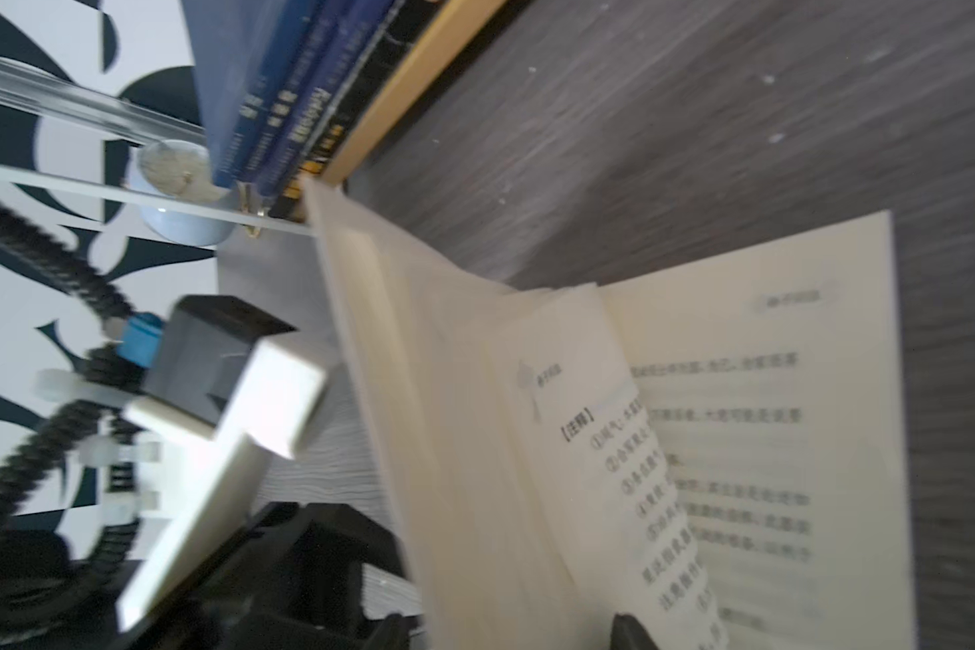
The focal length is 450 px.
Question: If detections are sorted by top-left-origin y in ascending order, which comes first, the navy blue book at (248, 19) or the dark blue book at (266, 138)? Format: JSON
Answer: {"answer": "the navy blue book"}

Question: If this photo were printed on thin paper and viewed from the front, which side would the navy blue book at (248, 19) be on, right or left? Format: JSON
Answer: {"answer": "left"}

